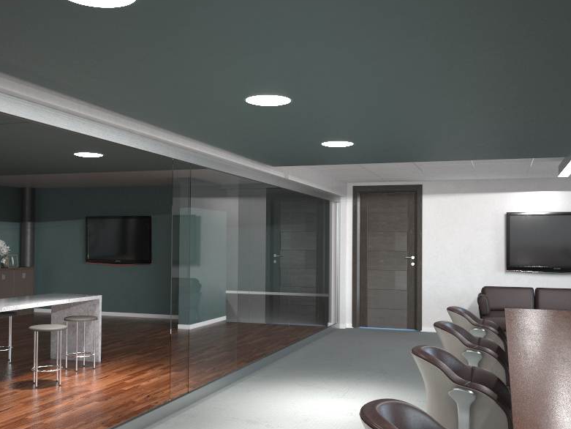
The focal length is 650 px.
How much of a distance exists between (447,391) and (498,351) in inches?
58.1

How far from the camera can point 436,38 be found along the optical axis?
2.47 metres

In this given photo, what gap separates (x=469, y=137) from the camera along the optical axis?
4734 mm

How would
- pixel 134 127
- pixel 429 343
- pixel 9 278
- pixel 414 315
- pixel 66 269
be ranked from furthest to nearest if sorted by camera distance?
pixel 66 269, pixel 9 278, pixel 414 315, pixel 429 343, pixel 134 127

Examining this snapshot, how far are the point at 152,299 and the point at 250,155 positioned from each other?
5.80 metres

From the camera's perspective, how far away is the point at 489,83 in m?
3.16

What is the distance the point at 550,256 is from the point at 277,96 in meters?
6.63

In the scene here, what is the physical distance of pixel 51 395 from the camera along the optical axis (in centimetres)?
524

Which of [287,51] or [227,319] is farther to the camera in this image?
[227,319]

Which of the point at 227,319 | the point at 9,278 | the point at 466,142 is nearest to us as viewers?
the point at 466,142

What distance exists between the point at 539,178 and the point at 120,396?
21.3ft

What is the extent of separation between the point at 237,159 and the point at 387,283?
4.63 meters

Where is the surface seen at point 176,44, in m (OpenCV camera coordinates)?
(-0.43, -0.67, 2.56)

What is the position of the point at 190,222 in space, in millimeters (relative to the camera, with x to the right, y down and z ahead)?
(-744, 60, 5066)

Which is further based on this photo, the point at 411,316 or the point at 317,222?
the point at 411,316

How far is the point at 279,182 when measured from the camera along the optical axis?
708cm

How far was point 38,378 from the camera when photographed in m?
5.89

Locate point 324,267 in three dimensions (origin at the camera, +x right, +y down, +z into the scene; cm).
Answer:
(55, 73, 897)

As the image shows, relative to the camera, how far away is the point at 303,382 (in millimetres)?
5858

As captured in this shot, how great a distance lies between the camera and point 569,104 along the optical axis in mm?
3600

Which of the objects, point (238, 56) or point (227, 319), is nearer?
point (238, 56)

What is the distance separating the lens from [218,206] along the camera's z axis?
220 inches

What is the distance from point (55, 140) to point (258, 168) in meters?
1.98
